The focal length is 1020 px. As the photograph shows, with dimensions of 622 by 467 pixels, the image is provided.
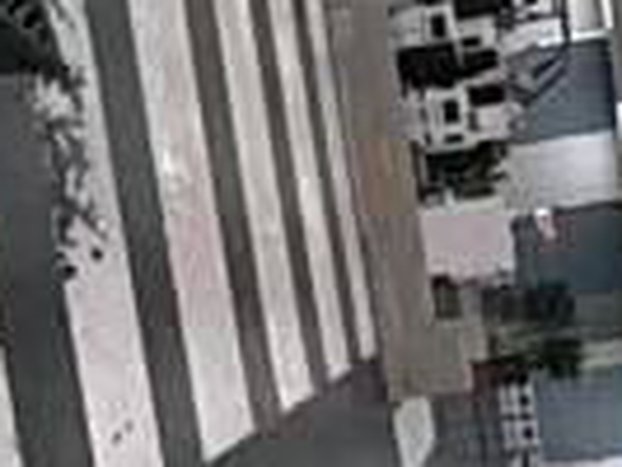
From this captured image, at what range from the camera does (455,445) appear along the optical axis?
9.94m

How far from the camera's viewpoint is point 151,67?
3355mm

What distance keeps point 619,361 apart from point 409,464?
17.367ft

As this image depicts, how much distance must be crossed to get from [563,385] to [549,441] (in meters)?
0.68

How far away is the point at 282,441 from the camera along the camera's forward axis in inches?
161.42

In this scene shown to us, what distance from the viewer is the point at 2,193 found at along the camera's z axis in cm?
232.2

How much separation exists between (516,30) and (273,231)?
8.41 metres

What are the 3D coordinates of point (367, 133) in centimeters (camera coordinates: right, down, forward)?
(41.4, -69.2, 720.9)

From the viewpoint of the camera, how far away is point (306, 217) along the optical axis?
16.820ft

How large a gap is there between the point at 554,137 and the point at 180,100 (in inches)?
346.58

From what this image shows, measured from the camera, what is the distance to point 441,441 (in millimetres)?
8940

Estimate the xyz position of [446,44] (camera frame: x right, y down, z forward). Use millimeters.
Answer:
(1254, -1704, 9318)

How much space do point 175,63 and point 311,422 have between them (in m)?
1.81

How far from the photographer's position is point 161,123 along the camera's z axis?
3364 millimetres

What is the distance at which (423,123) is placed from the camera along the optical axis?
938.3cm

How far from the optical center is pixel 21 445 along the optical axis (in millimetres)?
2193

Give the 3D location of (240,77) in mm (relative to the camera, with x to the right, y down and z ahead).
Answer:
(-277, -647, 4387)
